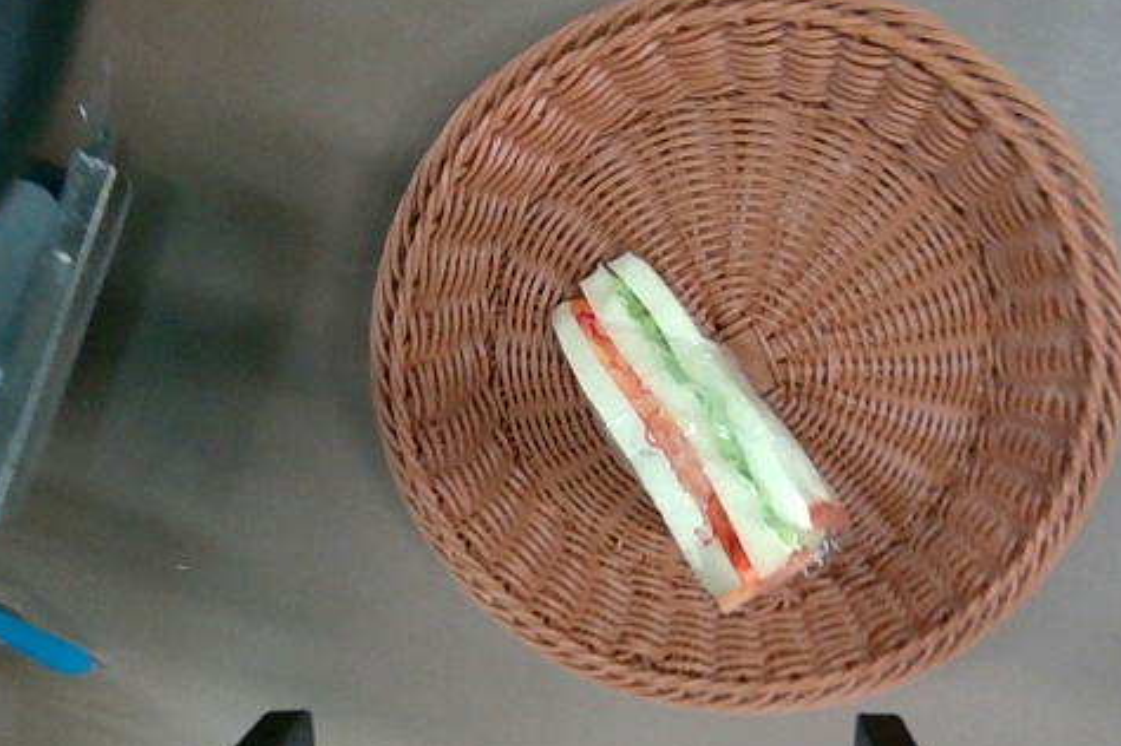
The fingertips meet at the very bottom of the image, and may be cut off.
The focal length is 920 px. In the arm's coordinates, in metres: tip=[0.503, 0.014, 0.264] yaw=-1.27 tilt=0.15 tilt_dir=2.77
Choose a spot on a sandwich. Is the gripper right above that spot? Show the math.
Sandwich: pixel (695, 428)
Going straight down, the gripper lands at: (665, 451)
Offset right in the image ~ 0.011 m
Offset up in the image ~ 0.007 m
Image right, in the arm's axes = (cos(yaw), sin(yaw)) = (cos(-1.27), sin(-1.27)) = (0.296, -0.955)
Image up, in the arm's axes = (-sin(yaw), cos(yaw)) = (0.955, 0.296)
Move = offset right * image right + offset up * image up = 0.011 * (0.296, -0.955) + 0.007 * (0.955, 0.296) = (0.010, -0.008) m
Target = tip + move = (0.503, 0.014) + (0.010, -0.008) = (0.513, 0.006) m
Distance to move = sqrt(0.010**2 + (-0.008)**2) = 0.013 m
Lined up (within 0.02 m)? 0.013 < 0.02, so yes
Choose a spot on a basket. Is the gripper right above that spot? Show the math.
Basket: pixel (985, 208)
Going straight down, the gripper lands at: (665, 451)
Offset right in the image ~ 0.120 m
Offset up in the image ~ 0.079 m
Image right, in the arm's axes = (cos(yaw), sin(yaw)) = (cos(-1.27), sin(-1.27)) = (0.296, -0.955)
Image up, in the arm's axes = (-sin(yaw), cos(yaw)) = (0.955, 0.296)
Move = offset right * image right + offset up * image up = 0.120 * (0.296, -0.955) + 0.079 * (0.955, 0.296) = (0.111, -0.091) m
Target = tip + move = (0.503, 0.014) + (0.111, -0.091) = (0.614, -0.077) m
Distance to move = sqrt(0.111**2 + (-0.091)**2) = 0.144 m
Lined up (within 0.02 m)? 0.144 >= 0.02, so no
